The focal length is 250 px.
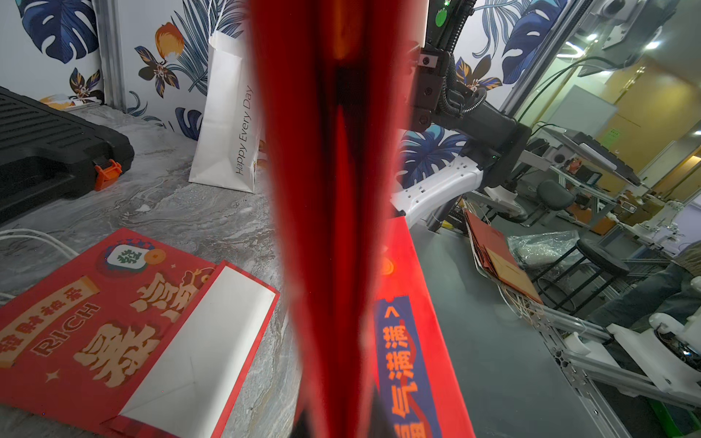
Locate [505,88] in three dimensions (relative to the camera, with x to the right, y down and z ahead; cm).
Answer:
(41.9, -29.1, 63.9)

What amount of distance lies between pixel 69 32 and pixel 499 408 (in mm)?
1149

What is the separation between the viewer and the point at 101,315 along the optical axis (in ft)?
0.974

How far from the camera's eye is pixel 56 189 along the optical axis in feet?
1.201

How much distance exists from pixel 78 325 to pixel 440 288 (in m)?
0.626

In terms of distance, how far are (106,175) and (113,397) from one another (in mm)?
347

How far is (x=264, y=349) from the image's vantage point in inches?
13.48

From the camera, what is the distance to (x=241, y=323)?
357 mm

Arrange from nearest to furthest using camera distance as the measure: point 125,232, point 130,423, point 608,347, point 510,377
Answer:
point 130,423
point 125,232
point 510,377
point 608,347

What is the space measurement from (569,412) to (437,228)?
47.6cm

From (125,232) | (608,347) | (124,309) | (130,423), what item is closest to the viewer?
(130,423)

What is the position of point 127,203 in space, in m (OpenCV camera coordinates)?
(-0.392, -0.006, 0.442)

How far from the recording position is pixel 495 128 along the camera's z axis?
0.411m

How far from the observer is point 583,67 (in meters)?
0.624

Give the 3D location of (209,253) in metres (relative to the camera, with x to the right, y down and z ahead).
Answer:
(-0.238, 0.076, 0.428)

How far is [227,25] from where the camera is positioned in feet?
2.015

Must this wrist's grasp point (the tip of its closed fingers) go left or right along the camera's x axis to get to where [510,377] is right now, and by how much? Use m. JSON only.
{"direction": "right", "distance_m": 0.314}

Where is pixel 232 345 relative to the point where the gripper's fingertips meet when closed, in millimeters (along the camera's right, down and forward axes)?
(-152, 125, 235)

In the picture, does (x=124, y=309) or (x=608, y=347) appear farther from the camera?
(x=608, y=347)

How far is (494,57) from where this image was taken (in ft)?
1.992

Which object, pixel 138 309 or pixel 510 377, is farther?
pixel 510 377

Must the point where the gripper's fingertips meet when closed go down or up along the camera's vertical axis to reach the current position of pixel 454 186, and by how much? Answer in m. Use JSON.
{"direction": "up", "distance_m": 0.090}

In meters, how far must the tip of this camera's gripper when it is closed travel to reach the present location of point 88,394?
0.324

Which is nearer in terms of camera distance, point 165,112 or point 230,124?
point 230,124

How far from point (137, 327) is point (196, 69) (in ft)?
2.074

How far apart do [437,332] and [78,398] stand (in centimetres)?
34.8

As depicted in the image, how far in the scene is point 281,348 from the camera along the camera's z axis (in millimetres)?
353
